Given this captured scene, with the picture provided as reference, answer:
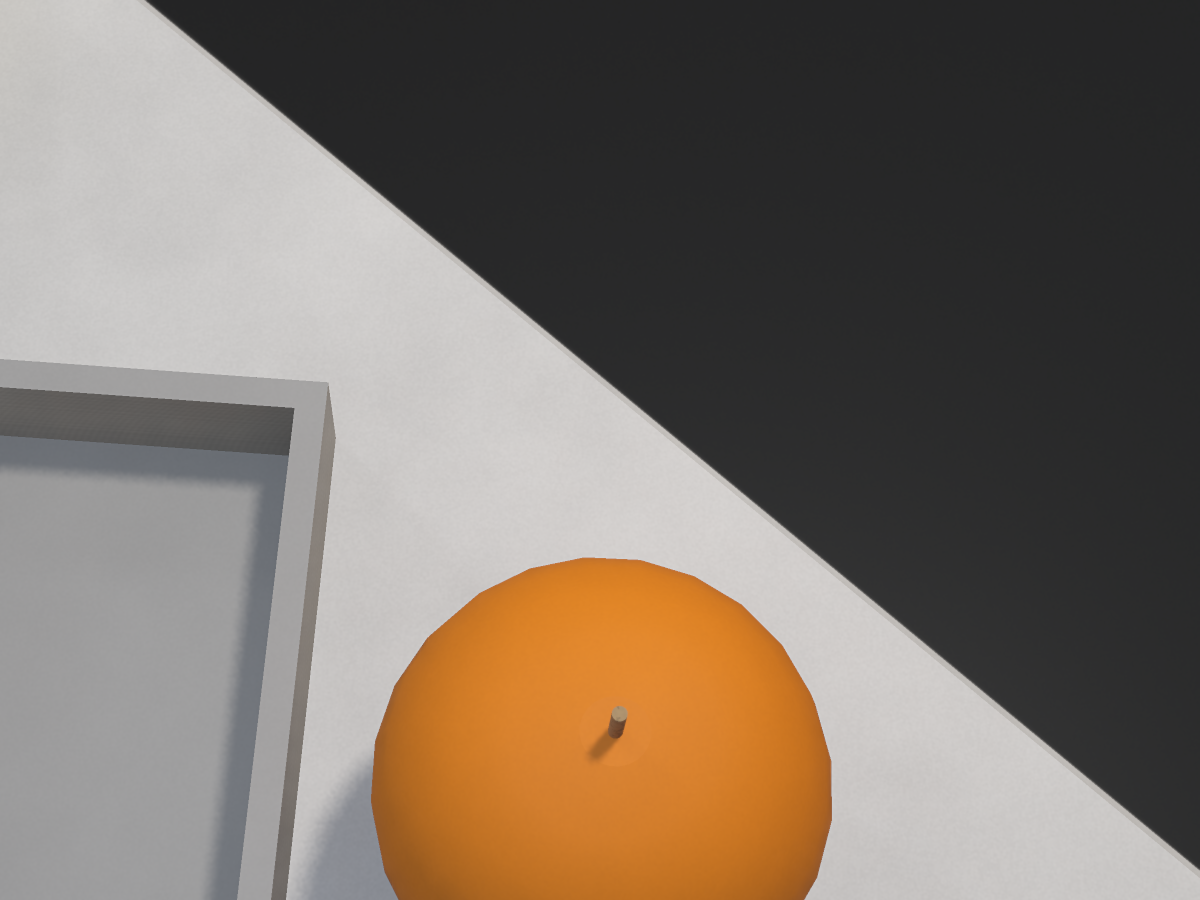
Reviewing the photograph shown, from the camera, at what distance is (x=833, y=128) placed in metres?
1.487

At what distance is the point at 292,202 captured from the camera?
465mm

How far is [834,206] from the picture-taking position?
1464 mm

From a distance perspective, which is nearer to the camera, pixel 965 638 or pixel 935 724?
pixel 935 724

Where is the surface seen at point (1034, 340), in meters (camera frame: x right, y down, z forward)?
(0.289, -0.073, 1.433)

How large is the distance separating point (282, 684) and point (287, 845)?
0.104 ft

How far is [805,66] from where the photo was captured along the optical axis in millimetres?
1506

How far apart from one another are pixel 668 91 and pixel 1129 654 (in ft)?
1.613

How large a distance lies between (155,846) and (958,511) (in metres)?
1.025

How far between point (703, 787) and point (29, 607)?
0.152m

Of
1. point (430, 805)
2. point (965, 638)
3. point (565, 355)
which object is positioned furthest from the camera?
point (965, 638)

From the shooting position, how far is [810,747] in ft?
1.194

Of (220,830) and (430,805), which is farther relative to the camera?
(220,830)

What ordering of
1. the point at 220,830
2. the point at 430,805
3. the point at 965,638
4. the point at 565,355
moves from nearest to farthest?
1. the point at 430,805
2. the point at 220,830
3. the point at 565,355
4. the point at 965,638

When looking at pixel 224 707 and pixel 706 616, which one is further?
pixel 224 707

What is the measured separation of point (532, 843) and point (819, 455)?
106.1cm

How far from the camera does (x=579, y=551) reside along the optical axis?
438 mm

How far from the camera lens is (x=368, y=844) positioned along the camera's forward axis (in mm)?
412

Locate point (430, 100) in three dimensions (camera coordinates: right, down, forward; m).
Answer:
(-0.116, -0.239, 1.477)

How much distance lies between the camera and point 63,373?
1.365 ft

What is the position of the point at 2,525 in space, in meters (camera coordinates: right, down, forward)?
(-0.119, 0.015, 0.429)

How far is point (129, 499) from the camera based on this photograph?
1.421ft

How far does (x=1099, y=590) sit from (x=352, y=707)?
1.013m
